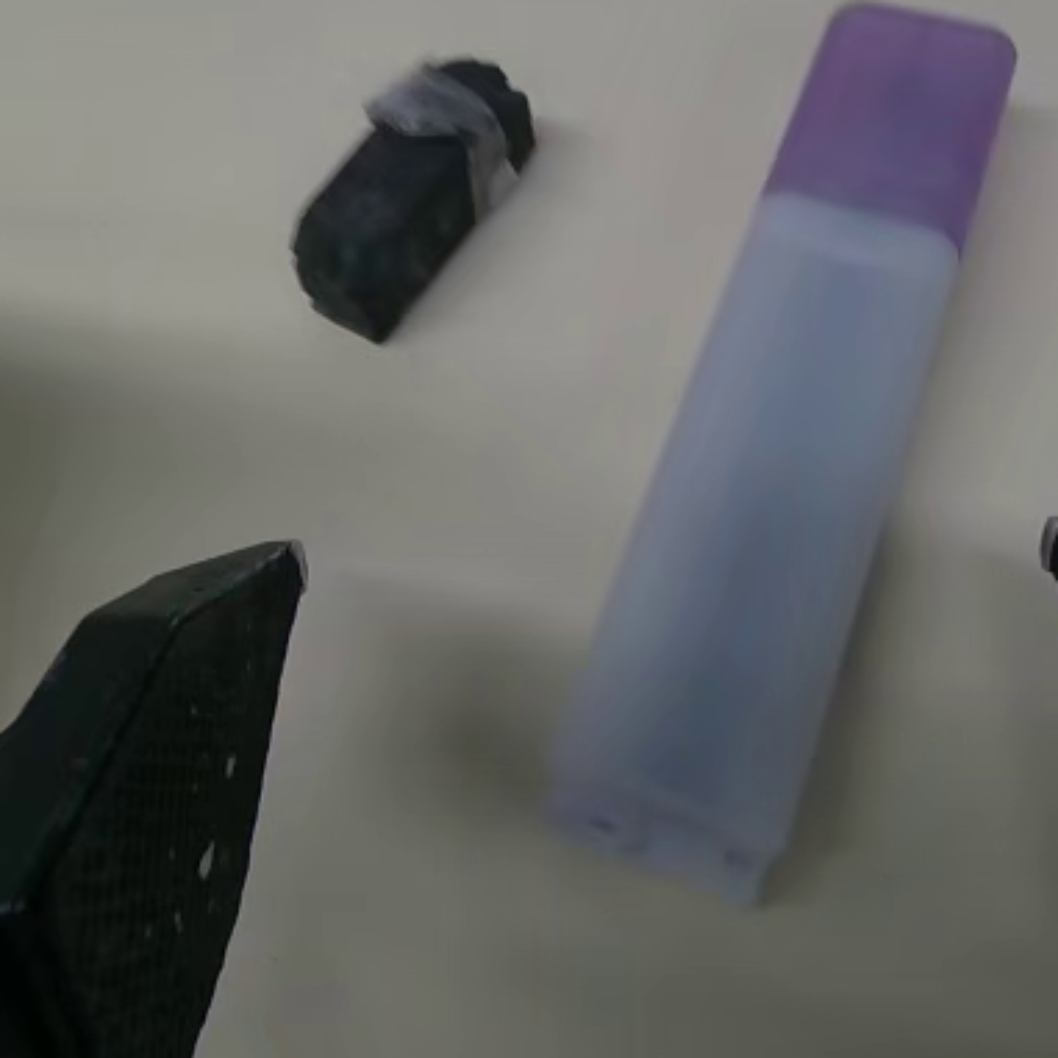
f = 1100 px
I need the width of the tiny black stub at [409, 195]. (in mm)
19 millimeters.

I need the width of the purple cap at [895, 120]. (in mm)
26 millimeters.

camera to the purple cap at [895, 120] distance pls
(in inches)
5.6 inches.

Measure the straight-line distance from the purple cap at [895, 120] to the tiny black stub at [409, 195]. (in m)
0.064 meters.

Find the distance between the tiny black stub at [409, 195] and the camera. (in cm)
14.4 centimeters.

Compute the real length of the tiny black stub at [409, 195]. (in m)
0.043 meters.

